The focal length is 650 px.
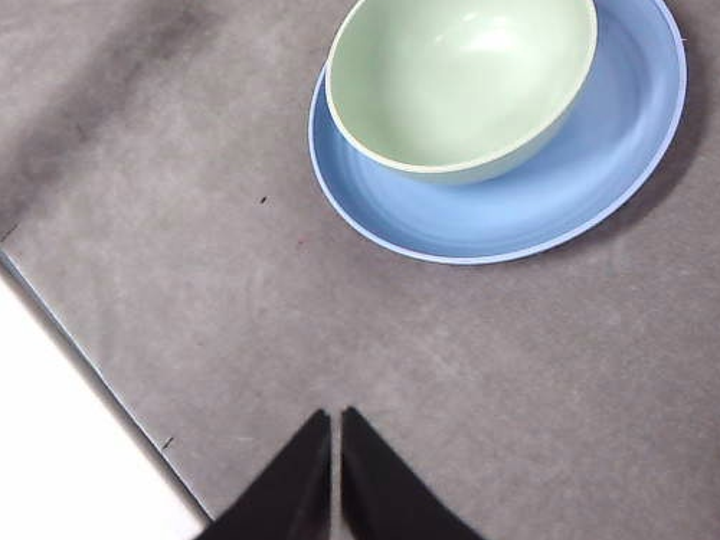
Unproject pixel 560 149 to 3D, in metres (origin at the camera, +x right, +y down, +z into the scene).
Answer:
(0.108, -0.065, 0.356)

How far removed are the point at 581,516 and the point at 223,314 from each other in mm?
222

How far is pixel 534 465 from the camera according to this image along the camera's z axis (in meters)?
0.307

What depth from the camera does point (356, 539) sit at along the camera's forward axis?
102mm

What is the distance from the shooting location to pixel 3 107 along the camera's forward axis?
20.91 inches

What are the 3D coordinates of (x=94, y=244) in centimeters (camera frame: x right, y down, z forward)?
(-18.5, -1.8, 44.6)

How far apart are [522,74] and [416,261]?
0.399 ft

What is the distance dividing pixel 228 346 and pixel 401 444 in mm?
121

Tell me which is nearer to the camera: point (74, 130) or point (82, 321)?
point (82, 321)

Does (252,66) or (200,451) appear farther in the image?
(252,66)

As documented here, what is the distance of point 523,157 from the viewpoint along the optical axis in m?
0.321

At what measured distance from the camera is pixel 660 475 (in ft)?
0.951

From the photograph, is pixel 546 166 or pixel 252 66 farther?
pixel 252 66

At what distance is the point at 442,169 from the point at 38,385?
298mm

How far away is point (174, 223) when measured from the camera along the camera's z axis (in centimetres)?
42.9

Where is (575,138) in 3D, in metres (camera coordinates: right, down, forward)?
(0.115, -0.070, 0.356)

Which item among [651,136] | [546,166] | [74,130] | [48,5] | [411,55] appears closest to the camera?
[651,136]

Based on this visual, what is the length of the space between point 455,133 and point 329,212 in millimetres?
88

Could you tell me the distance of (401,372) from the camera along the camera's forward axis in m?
0.344

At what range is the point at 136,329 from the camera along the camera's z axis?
40.9 cm

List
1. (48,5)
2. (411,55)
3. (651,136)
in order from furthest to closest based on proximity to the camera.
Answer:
1. (48,5)
2. (411,55)
3. (651,136)

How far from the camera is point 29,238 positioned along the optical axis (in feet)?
1.538

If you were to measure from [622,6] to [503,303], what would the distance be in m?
0.175
